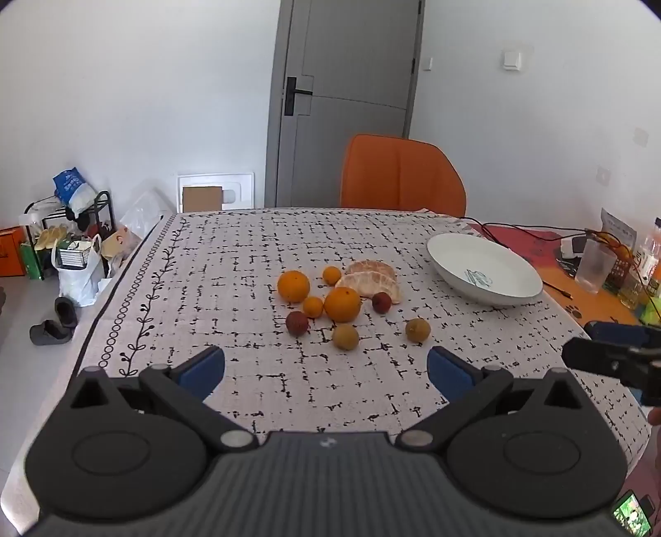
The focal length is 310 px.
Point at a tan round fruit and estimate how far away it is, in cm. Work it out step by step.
Pixel: (345, 336)
Opposite edges: (332, 337), (358, 337)
Apparent size = 358 - 332 = 26 px
Real size ≈ 2.7 cm
Distance = focal length · real size / apparent size = 310 · 2.7 / 26 = 32.2 cm
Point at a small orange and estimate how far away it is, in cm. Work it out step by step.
Pixel: (292, 282)
Opposite edges: (277, 286), (310, 286)
Apparent size = 310 - 277 = 33 px
Real size ≈ 3.8 cm
Distance = focal length · real size / apparent size = 310 · 3.8 / 33 = 35.7 cm
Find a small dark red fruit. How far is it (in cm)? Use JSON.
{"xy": [382, 302], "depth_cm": 36.1}
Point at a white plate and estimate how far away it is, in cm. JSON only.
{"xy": [485, 271], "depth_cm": 48.2}
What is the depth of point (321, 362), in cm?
29.0
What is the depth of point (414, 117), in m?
1.69
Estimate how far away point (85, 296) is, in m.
1.30
